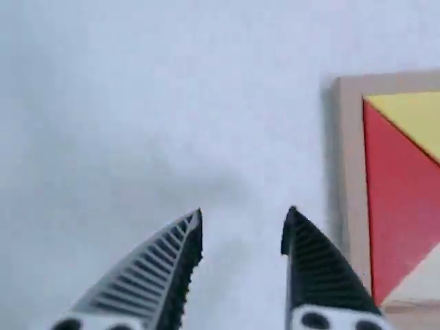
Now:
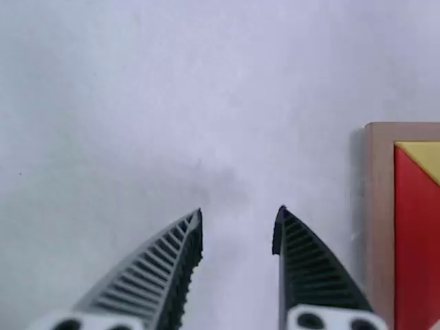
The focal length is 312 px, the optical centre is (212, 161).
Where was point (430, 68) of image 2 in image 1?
[396, 18]
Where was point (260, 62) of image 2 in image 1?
[222, 28]
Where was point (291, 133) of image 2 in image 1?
[259, 99]
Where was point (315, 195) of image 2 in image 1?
[287, 158]
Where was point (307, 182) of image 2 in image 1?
[279, 146]
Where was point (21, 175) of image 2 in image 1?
out of view
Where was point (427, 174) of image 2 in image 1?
[397, 127]
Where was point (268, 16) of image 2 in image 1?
out of view
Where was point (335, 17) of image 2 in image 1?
out of view
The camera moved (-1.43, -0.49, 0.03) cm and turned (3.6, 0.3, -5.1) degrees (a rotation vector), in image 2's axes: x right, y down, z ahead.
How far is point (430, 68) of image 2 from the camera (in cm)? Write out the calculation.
Same point in image 1: (396, 18)
Lens distortion: small
Without the rotation = (396, 18) rotated by (-3.6, -0.3, 5.1) degrees = (400, 58)
Parallax in x = 400 - 430 = -30 px
Pixels from centre = 400 - 212 = 188 px
Depth = (focal length * move right - pixels from centre * move ahead) / parallax = (312 * (-1.43) - 188 * 0.03) / (-30) = (-446.16 - 5.64) / (-30) = -451.8 / (-30) = 15.1 cm
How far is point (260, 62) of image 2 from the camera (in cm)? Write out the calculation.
Same point in image 1: (222, 28)
Lens distortion: small
Without the rotation = (222, 28) rotated by (-3.6, -0.3, 5.1) degrees = (231, 52)
Parallax in x = 231 - 260 = -29 px
Pixels from centre = 231 - 212 = 19 px
Depth = (focal length * move right - pixels from centre * move ahead) / parallax = (312 * (-1.43) - 19 * 0.03) / (-29) = (-446.16 - 0.57) / (-29) = -446.73 / (-29) = 15.4 cm
